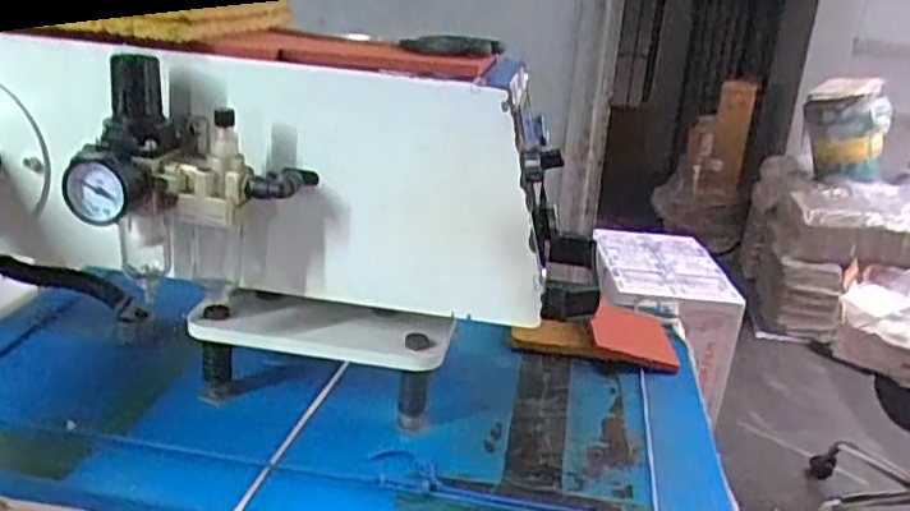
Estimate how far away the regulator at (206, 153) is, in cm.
48.7
